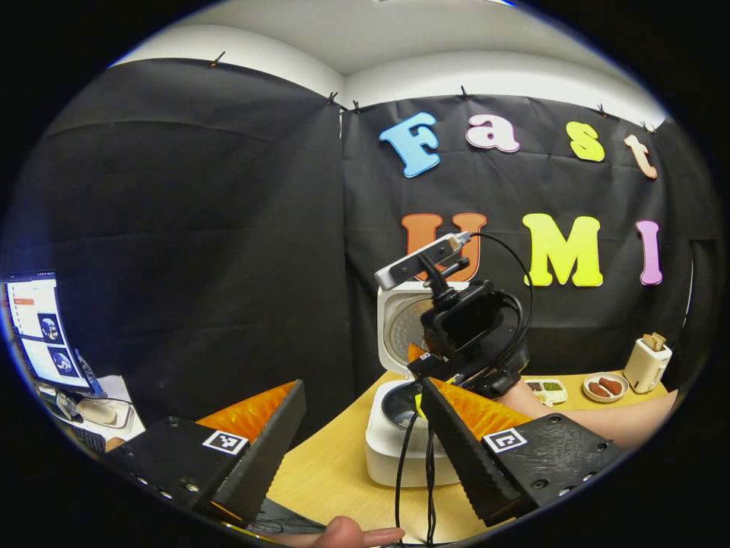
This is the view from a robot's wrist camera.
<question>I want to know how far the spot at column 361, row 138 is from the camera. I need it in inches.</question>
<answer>37.5 in</answer>
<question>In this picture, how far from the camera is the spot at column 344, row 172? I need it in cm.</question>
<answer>98.6 cm</answer>
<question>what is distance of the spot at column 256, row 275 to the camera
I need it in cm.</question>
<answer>70.8 cm</answer>
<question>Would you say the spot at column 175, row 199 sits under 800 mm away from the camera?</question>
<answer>yes</answer>
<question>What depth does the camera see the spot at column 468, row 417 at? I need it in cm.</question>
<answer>8.9 cm</answer>
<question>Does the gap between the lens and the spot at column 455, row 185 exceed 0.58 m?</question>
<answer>yes</answer>
